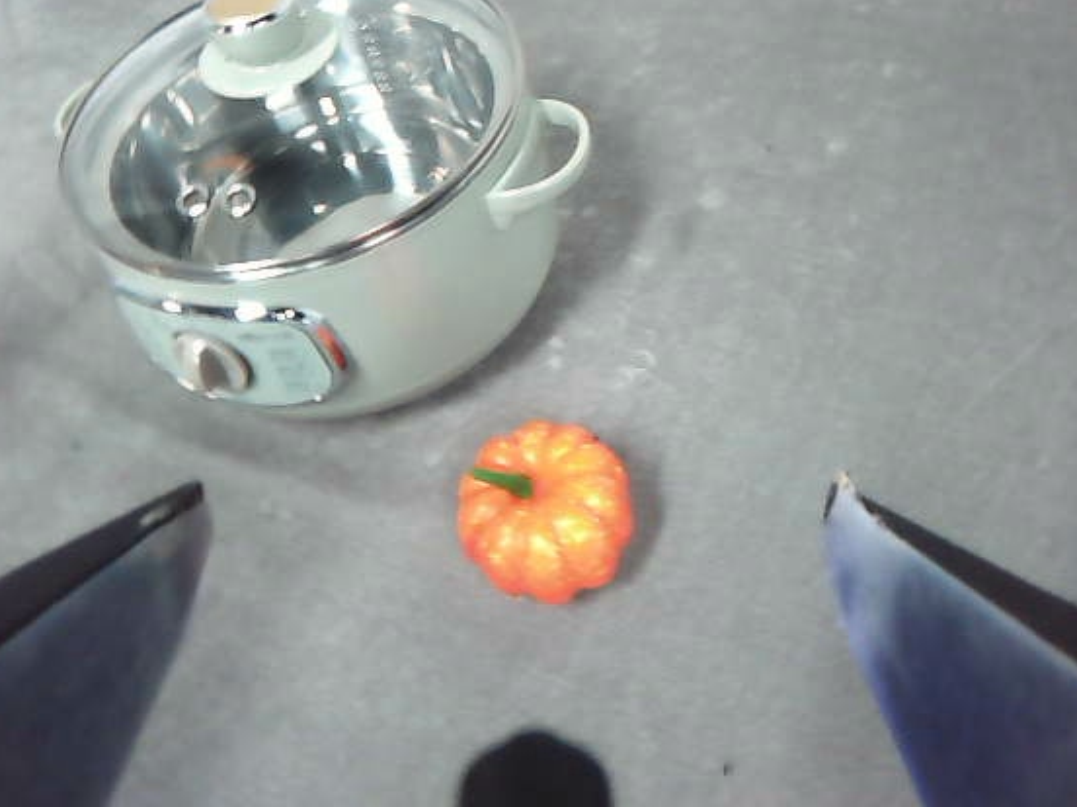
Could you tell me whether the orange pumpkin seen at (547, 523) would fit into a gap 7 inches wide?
Yes
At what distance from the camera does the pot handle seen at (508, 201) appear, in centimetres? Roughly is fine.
41 centimetres
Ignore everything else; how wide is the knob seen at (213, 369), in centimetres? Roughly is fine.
3 centimetres
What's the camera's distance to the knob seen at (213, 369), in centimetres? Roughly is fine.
42 centimetres
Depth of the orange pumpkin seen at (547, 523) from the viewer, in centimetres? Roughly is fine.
38 centimetres
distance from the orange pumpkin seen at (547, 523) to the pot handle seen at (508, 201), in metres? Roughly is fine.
0.15 metres
